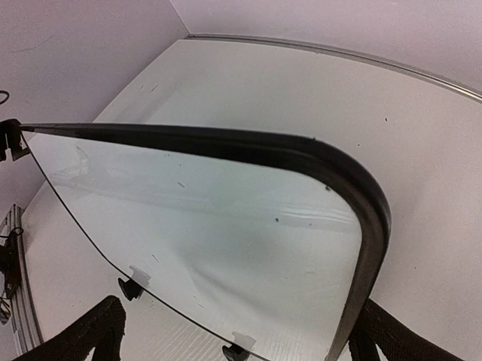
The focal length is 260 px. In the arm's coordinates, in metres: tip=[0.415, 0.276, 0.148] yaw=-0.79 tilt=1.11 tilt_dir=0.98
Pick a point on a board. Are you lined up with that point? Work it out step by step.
Board: pixel (212, 218)
Going straight down, the gripper lands at: (256, 314)
Error right in the picture ≈ 0.006 m, ignoring height (the point only appears left of the landing spot because of the viewpoint)
Error up in the picture ≈ 0.023 m
Picture right, in the arm's axes = (cos(yaw), sin(yaw)) = (cos(-0.79), sin(-0.79)) = (0.704, -0.710)
Picture up, in the arm's axes = (-sin(yaw), cos(yaw)) = (0.710, 0.704)
Move = error right * picture right + error up * picture up = 0.006 * (0.704, -0.710) + 0.023 * (0.710, 0.704) = (0.021, 0.012) m
New position = tip + move = (0.415, 0.276) + (0.021, 0.012) = (0.436, 0.288) m
Length of the move = sqrt(0.021^2 + 0.012^2) = 0.024 m
Lined up (within 0.02 m)? 0.024 >= 0.02, so no
